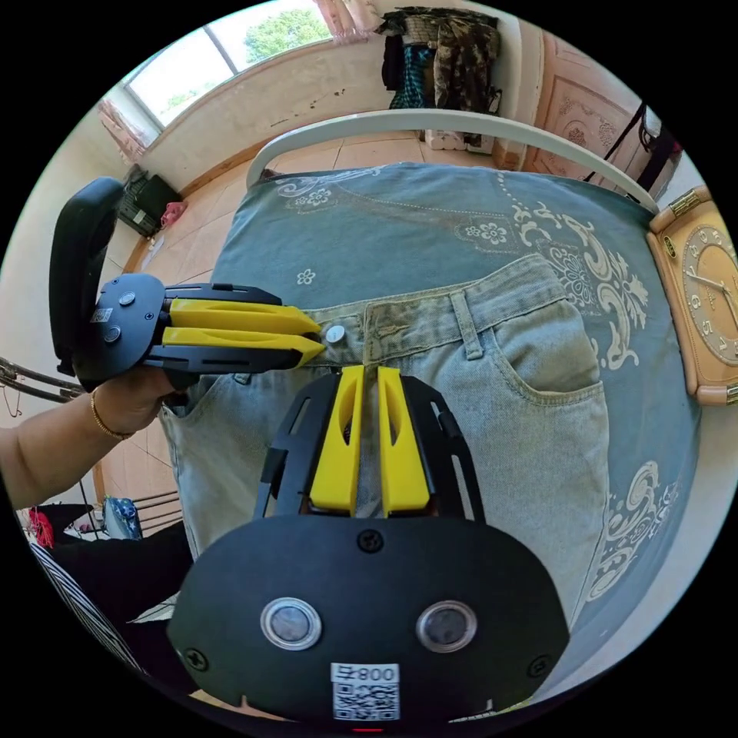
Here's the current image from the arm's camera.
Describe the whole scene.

Two black grippers with yellow fingers are working at the waistband of a pair of light-coloured jeans laid out on a bed, and a hand holds the gripper on the left. The room around the bed has a tiled floor, a window, hanging clothes and a clock.

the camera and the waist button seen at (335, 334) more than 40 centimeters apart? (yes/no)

No

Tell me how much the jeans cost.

The photo doesn't show what the jeans cost, so I can't tell.

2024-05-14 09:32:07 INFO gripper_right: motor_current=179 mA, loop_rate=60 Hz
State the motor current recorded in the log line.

179 mA

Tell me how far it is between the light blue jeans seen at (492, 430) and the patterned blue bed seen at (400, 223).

22.2 centimeters

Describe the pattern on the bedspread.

White flowers and scrolling swirls

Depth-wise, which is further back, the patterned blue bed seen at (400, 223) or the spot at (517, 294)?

The patterned blue bed seen at (400, 223)

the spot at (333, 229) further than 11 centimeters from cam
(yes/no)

Yes

